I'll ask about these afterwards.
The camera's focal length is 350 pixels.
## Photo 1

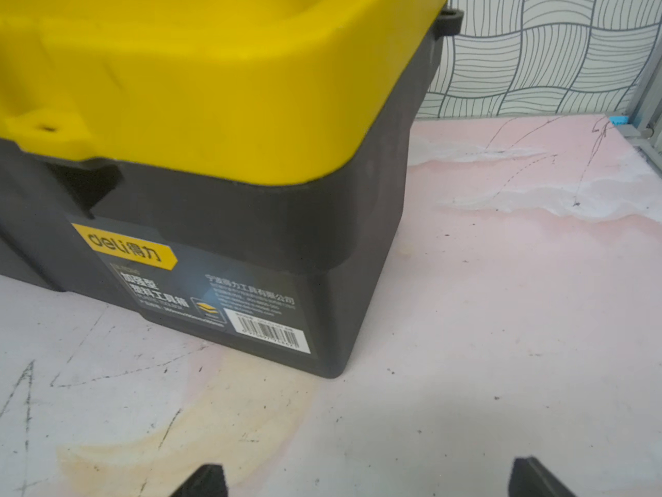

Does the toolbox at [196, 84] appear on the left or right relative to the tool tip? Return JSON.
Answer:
{"estimate": "left"}
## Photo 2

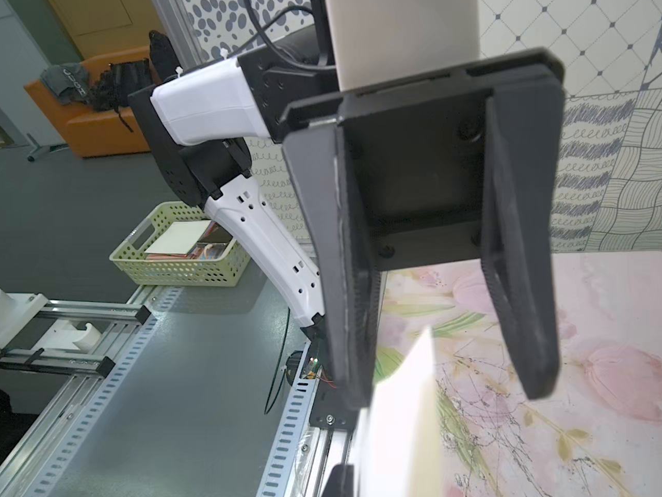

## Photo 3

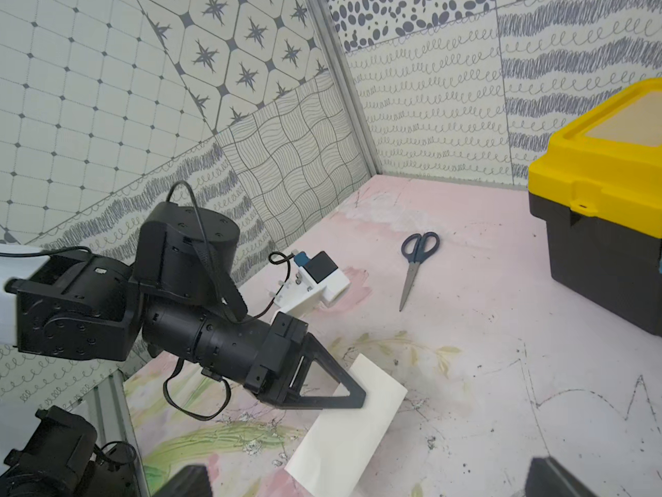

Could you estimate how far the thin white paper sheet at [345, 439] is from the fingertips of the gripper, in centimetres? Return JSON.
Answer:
{"estimate_cm": 23.8}
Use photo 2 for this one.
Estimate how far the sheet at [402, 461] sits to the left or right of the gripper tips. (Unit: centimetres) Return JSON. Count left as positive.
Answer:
{"left_cm": -0.7}
